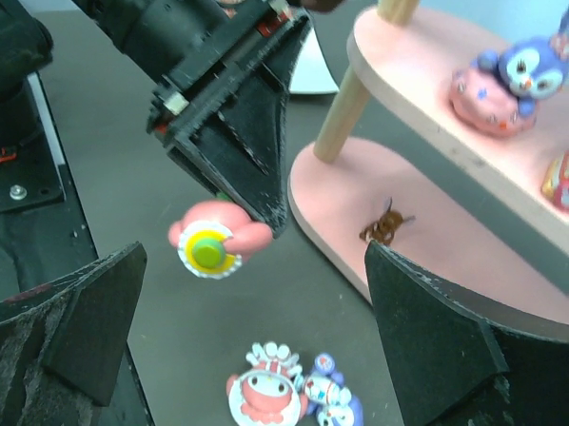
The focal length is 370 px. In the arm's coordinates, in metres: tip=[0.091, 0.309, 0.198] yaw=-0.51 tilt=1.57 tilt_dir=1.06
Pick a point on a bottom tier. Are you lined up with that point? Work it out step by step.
Bottom tier: at (337, 198)
Where the gripper would land if it went straight down: (208, 377)
Gap right in the image: about 0.118 m
Gap up in the image: about 0.177 m
Image right, in the arm's axes = (cos(yaw), sin(yaw)) = (cos(-0.51), sin(-0.51)) = (0.873, -0.488)
Image up, in the arm's axes = (-sin(yaw), cos(yaw)) = (0.488, 0.873)
Move = gap right * image right + gap up * image up = 0.118 * (0.873, -0.488) + 0.177 * (0.488, 0.873) = (0.189, 0.097) m
New position = tip + move = (0.091, 0.309) + (0.189, 0.097) = (0.280, 0.406) m
Length of the move = sqrt(0.189^2 + 0.097^2) = 0.212 m
Lined up (within 0.02 m)? 0.212 >= 0.02, so no
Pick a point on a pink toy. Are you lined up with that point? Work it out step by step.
Pink toy: at (263, 395)
Where the gripper would land if it went straight down: (208, 377)
Gap right in the image: about 0.037 m
Gap up in the image: about -0.018 m
Image right, in the arm's axes = (cos(yaw), sin(yaw)) = (cos(-0.51), sin(-0.51)) = (0.873, -0.488)
Image up, in the arm's axes = (-sin(yaw), cos(yaw)) = (0.488, 0.873)
Move = gap right * image right + gap up * image up = 0.037 * (0.873, -0.488) + (-0.018) * (0.488, 0.873) = (0.024, -0.034) m
New position = tip + move = (0.091, 0.309) + (0.024, -0.034) = (0.115, 0.275) m
Length of the move = sqrt(0.024^2 + (-0.034)^2) = 0.042 m
Lined up (within 0.02 m)? 0.042 >= 0.02, so no
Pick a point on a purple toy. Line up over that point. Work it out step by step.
Purple toy: at (532, 69)
Where the gripper would land if it went straight down: (208, 377)
Gap right in the image: about 0.142 m
Gap up in the image: about 0.101 m
Image right, in the arm's axes = (cos(yaw), sin(yaw)) = (cos(-0.51), sin(-0.51)) = (0.873, -0.488)
Image up, in the arm's axes = (-sin(yaw), cos(yaw)) = (0.488, 0.873)
Move = gap right * image right + gap up * image up = 0.142 * (0.873, -0.488) + 0.101 * (0.488, 0.873) = (0.173, 0.019) m
New position = tip + move = (0.091, 0.309) + (0.173, 0.019) = (0.264, 0.328) m
Length of the move = sqrt(0.173^2 + 0.019^2) = 0.174 m
Lined up already (within 0.02 m)? 0.174 >= 0.02, so no
